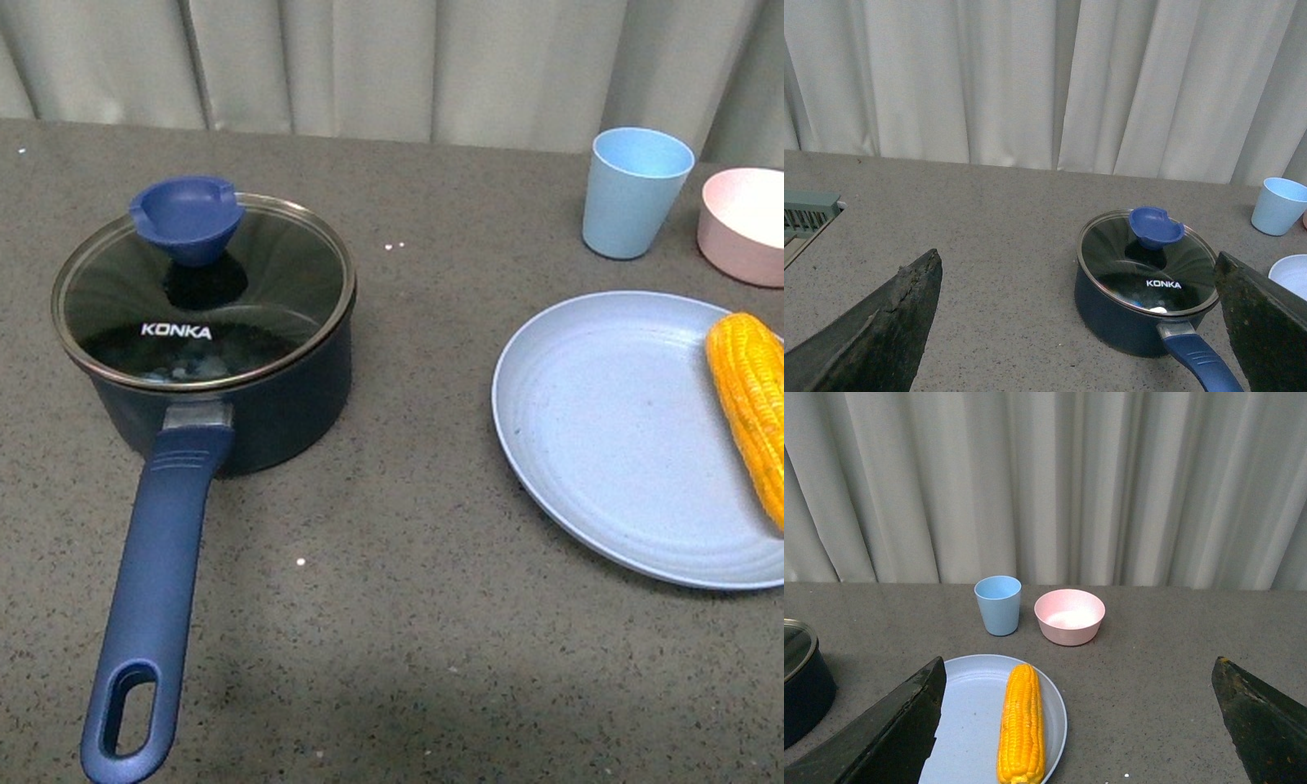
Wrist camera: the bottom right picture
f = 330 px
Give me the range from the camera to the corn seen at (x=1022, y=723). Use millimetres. It's roughly 346 mm from the lens.
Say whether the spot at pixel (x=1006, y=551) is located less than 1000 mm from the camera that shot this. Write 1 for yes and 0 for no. 1
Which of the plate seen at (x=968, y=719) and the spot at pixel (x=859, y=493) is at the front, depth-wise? The plate seen at (x=968, y=719).
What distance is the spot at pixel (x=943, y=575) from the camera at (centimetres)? 72.7 cm or so.
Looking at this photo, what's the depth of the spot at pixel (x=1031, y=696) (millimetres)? The depth is 385 mm.
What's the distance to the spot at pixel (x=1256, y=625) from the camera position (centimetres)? Roughly 57.6 cm from the viewpoint.
